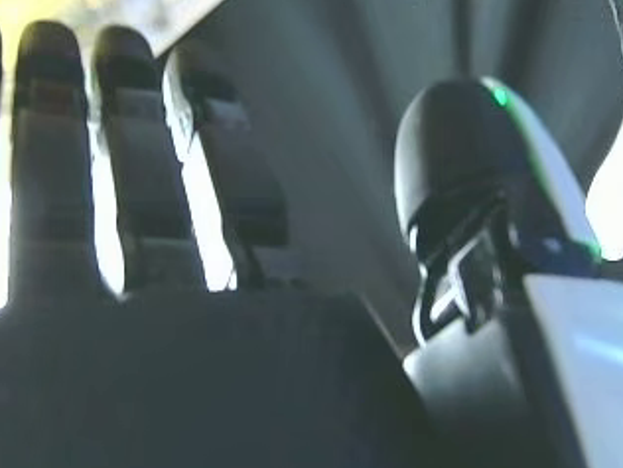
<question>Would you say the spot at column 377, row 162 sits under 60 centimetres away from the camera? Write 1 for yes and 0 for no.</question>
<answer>0</answer>
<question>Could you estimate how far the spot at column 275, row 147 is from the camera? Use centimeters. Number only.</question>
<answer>87.5</answer>
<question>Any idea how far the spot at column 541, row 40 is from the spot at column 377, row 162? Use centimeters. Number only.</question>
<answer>25.8</answer>
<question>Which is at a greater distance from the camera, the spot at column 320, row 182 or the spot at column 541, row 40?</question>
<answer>spot at column 320, row 182</answer>
